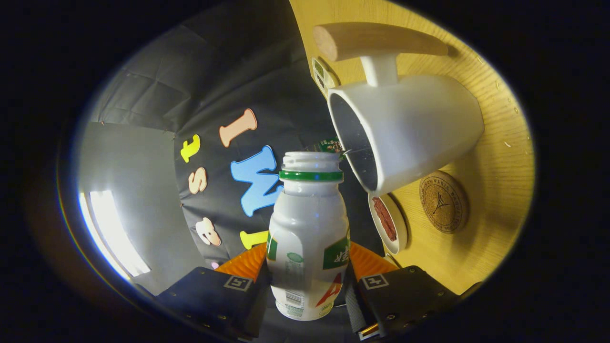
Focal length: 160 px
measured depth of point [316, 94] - 29 inches
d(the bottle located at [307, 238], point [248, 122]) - 36 inches
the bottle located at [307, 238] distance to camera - 3 inches
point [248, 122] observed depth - 32 inches
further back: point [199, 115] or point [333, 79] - point [199, 115]
